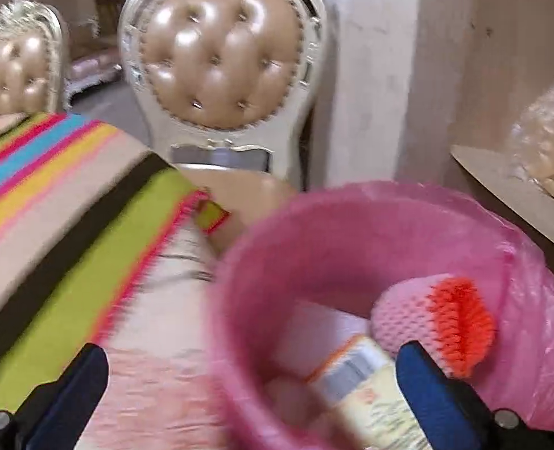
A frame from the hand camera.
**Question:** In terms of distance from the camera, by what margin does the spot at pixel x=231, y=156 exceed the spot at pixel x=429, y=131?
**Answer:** Approx. 576 millimetres

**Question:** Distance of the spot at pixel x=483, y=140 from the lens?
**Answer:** Approx. 341 millimetres

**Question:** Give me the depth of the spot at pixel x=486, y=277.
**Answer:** Approx. 243 millimetres

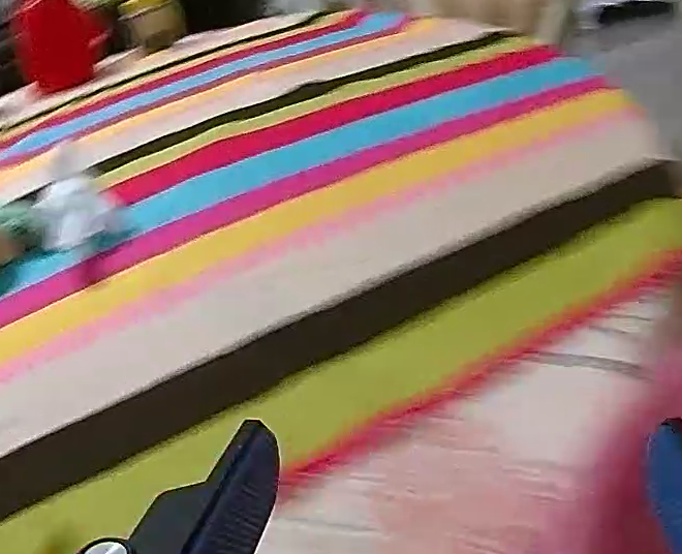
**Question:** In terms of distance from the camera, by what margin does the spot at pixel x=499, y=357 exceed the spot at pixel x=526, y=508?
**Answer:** Approx. 64 millimetres

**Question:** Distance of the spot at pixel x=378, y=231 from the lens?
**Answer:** Approx. 371 millimetres

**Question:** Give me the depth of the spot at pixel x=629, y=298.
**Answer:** Approx. 271 millimetres

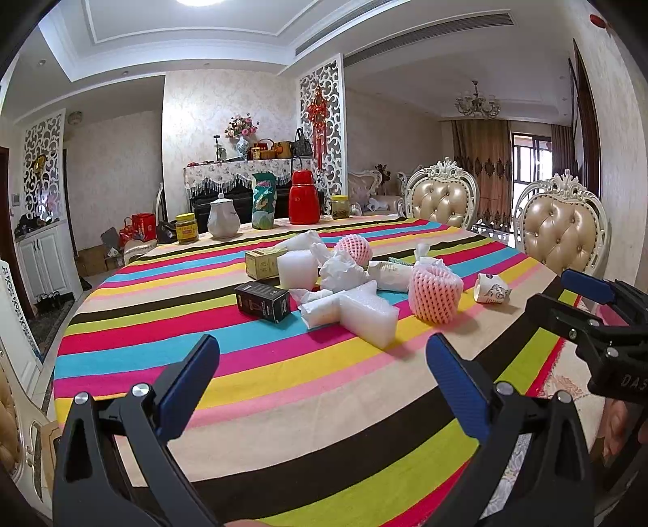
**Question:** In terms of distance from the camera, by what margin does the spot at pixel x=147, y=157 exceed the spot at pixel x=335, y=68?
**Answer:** Approx. 522 millimetres

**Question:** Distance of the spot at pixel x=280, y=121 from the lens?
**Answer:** Approx. 2845 millimetres

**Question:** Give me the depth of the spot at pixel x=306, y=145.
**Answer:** Approx. 2849 millimetres

